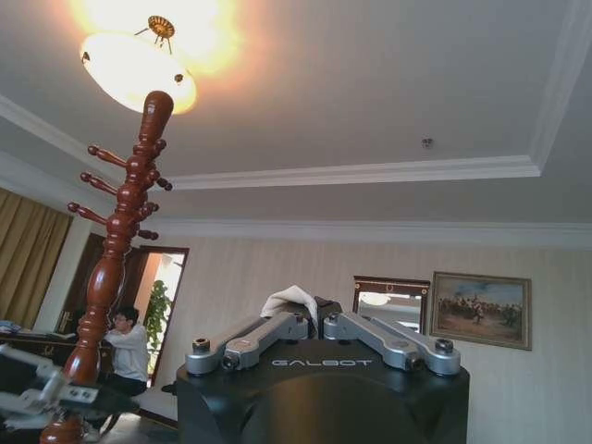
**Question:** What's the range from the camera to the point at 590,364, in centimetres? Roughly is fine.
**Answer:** about 283 centimetres

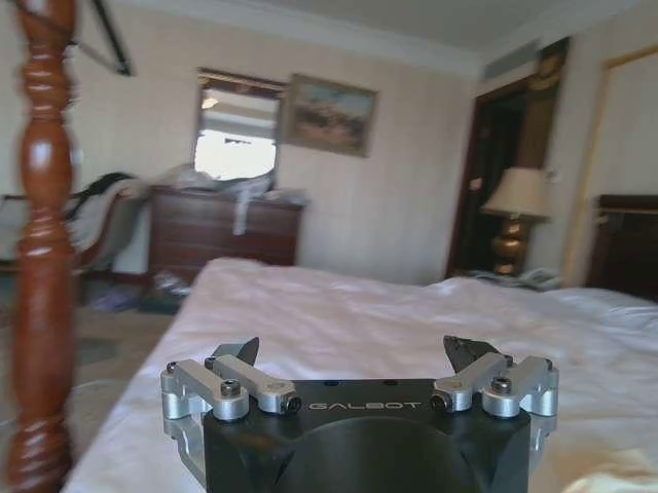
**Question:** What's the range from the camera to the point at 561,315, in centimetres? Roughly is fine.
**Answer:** about 142 centimetres

